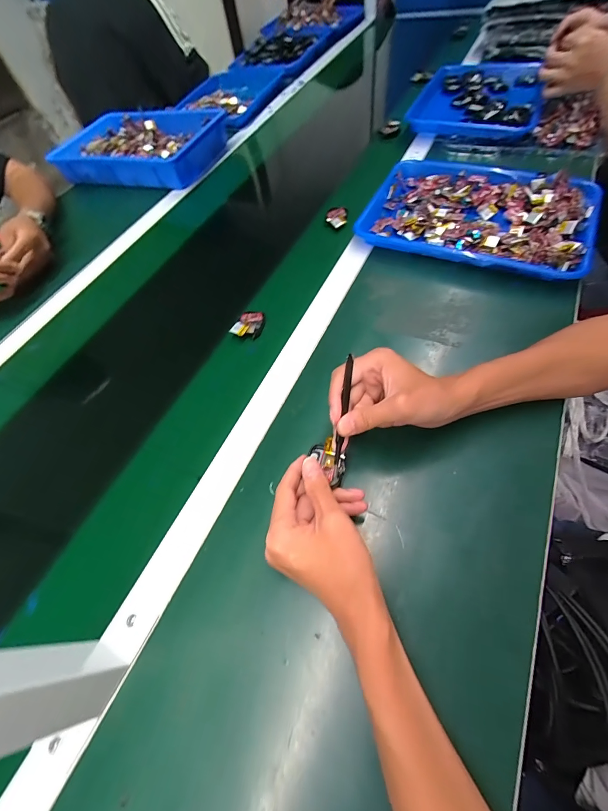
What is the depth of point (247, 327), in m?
0.49
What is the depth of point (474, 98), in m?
0.76
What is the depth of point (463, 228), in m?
0.54
